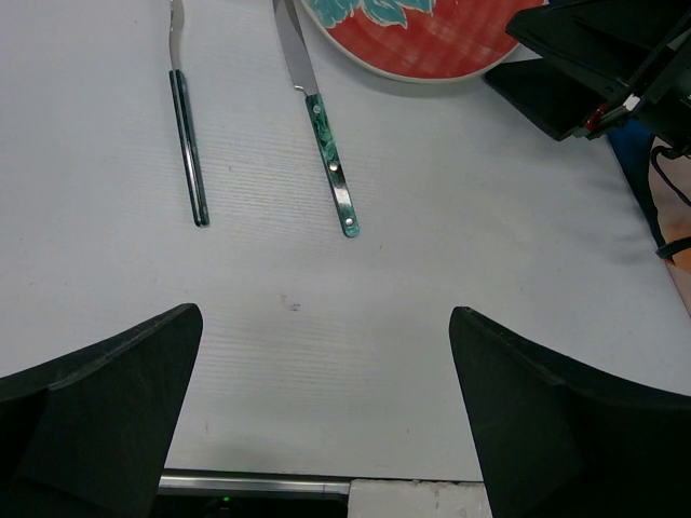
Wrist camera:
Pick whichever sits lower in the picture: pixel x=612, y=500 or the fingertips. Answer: Pixel x=612, y=500 is lower in the picture.
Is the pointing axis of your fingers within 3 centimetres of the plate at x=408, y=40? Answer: No
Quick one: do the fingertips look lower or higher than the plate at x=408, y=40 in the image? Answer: In the image, the fingertips appear lower than the plate at x=408, y=40.
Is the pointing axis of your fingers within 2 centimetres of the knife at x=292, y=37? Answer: No
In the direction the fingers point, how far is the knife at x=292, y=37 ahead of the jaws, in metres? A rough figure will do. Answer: The knife at x=292, y=37 is 0.26 metres ahead.
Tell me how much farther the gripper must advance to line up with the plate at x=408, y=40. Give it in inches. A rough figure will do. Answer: Roughly 10 inches ahead of the tips.
